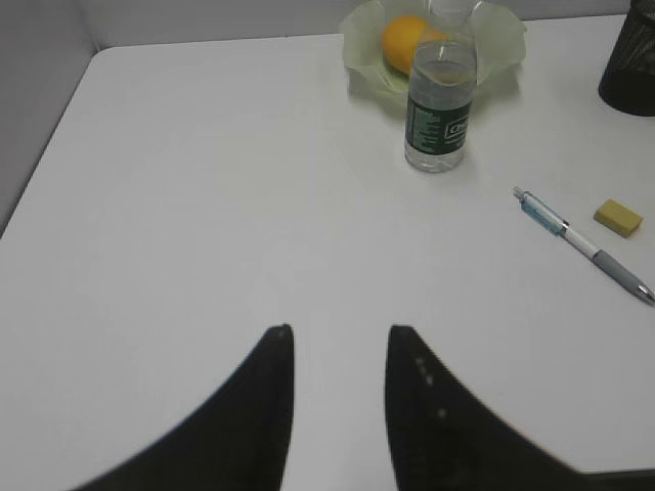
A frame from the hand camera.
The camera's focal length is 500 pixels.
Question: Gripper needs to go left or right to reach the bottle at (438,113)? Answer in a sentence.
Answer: The lateral correction needed for the bottle at (438,113) is to the right.

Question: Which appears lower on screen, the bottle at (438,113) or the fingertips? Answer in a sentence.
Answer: In the image, the fingertips appear lower than the bottle at (438,113).

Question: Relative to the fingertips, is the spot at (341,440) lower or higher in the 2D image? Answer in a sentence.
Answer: In the 2D image, the spot at (341,440) appears lower than the fingertips.

